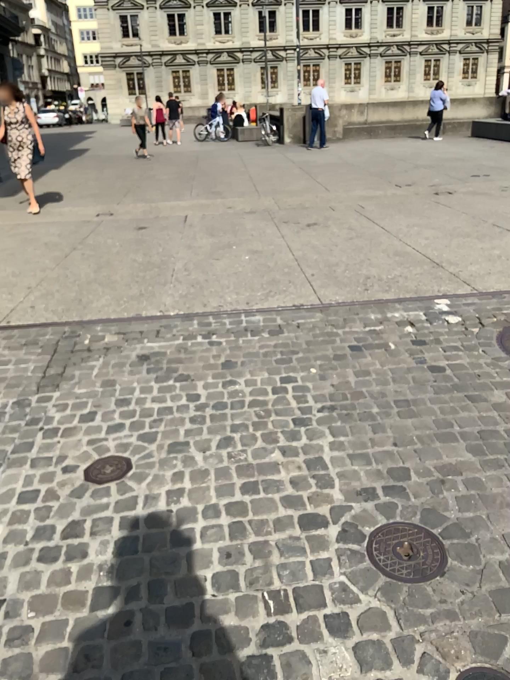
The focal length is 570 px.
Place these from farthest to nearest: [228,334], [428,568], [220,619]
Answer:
[228,334]
[428,568]
[220,619]

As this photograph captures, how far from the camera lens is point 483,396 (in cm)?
273

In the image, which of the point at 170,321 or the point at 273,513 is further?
the point at 170,321

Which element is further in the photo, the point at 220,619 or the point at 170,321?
the point at 170,321

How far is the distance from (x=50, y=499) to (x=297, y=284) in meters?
2.67

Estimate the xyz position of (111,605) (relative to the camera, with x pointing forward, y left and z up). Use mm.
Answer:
(1758, 438, -840)

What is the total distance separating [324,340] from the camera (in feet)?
11.2

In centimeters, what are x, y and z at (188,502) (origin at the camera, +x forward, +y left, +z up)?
(216, 25, -64)

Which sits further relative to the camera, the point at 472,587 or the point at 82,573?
the point at 82,573

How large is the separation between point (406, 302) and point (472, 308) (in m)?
0.43

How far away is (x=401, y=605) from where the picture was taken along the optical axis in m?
1.71

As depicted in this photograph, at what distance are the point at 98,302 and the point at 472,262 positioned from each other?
9.63ft

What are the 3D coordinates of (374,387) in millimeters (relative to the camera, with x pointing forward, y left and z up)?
(2861, -604, -277)

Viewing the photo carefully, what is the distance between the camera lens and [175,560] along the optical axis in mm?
1905

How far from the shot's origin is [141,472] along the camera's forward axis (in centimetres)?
234

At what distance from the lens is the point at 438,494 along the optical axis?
2.13m

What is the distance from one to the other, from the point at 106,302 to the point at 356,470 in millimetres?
2583

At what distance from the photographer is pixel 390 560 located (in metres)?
1.86

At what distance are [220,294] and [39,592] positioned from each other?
2.77m

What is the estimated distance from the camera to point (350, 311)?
3.86 meters

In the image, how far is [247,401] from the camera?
2.81 m

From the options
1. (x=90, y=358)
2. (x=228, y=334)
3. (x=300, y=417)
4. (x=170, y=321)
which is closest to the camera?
(x=300, y=417)

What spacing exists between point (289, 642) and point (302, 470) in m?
0.76
